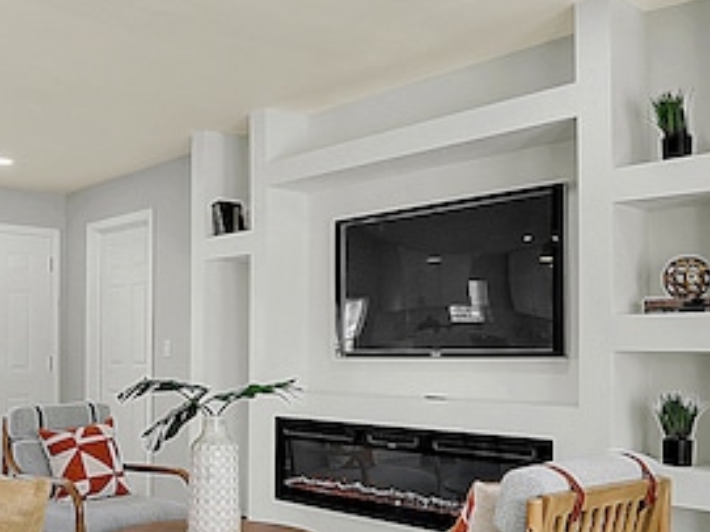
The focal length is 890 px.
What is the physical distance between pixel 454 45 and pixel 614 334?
145 centimetres

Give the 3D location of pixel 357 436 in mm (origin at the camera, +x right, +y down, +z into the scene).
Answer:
(1, 857, 4460)

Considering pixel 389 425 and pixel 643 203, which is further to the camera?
pixel 389 425

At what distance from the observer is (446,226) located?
437 cm

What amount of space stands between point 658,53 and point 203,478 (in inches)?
95.9

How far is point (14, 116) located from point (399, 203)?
84.7 inches

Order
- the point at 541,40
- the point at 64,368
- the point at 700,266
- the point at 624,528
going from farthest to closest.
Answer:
1. the point at 64,368
2. the point at 541,40
3. the point at 700,266
4. the point at 624,528

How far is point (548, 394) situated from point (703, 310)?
886 mm

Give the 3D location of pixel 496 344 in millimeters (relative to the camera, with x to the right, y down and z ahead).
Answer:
(610, 364, 4147)

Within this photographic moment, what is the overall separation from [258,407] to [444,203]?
1462mm

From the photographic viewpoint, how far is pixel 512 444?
3.88m

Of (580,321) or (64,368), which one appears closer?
(580,321)

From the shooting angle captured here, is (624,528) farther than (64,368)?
No

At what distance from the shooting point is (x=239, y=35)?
12.5ft

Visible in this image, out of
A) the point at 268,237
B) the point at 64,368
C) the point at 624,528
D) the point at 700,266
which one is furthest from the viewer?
the point at 64,368

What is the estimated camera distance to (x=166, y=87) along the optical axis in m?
4.45

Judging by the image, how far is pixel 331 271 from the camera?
4957 mm

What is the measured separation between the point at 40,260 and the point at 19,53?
325 cm

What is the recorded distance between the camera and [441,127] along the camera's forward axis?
4138 millimetres

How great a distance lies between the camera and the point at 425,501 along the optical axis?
421 centimetres

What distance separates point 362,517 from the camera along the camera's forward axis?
4.42 m

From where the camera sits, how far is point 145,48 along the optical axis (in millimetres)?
3886

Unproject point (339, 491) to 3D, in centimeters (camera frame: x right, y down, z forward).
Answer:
(-9, 116, 453)
